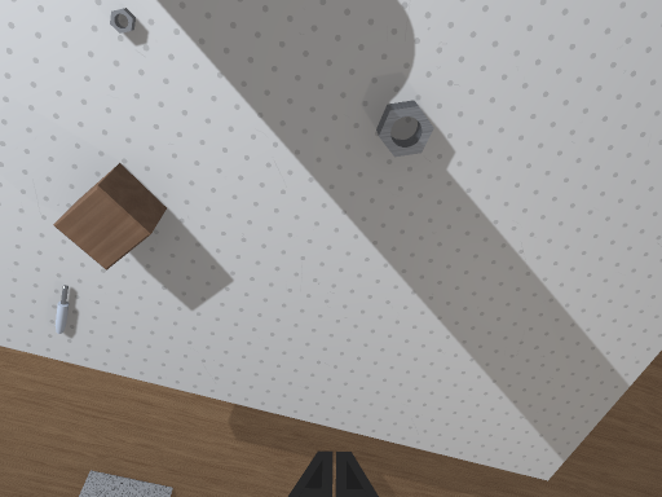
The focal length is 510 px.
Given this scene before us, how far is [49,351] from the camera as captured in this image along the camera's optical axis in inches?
17.50

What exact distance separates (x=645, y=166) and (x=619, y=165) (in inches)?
0.77

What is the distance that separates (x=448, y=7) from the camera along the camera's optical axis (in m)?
0.321

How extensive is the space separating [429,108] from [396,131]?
27 millimetres

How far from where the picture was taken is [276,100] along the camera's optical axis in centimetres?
34.6

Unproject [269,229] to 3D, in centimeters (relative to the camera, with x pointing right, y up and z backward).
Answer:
(-4.7, 1.4, -39.3)

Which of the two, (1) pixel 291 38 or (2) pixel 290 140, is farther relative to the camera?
(2) pixel 290 140

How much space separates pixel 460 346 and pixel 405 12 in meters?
0.277

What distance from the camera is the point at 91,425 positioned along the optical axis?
4.864ft

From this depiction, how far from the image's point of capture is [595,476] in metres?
1.651

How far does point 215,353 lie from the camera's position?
0.451 metres

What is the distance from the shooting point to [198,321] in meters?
0.433

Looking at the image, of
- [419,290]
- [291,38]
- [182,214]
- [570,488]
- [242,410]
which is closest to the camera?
[291,38]

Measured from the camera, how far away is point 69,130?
1.155ft

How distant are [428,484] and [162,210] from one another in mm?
1561

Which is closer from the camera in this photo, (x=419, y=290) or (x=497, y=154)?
(x=497, y=154)

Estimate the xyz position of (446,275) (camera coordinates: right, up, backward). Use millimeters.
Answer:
(94, -22, -417)
